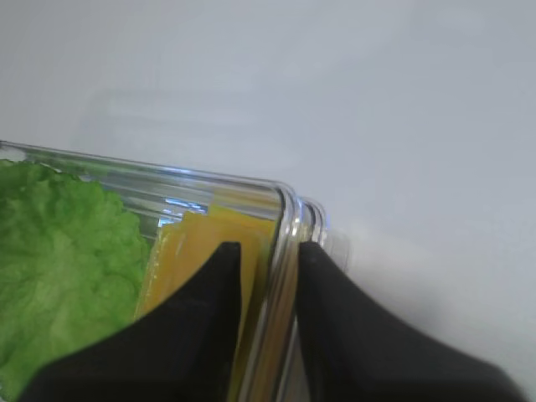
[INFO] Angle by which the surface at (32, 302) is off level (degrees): 17 degrees
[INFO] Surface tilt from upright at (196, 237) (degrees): 74 degrees
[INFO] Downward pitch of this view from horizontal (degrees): 57 degrees
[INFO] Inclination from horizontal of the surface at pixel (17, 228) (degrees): 61 degrees
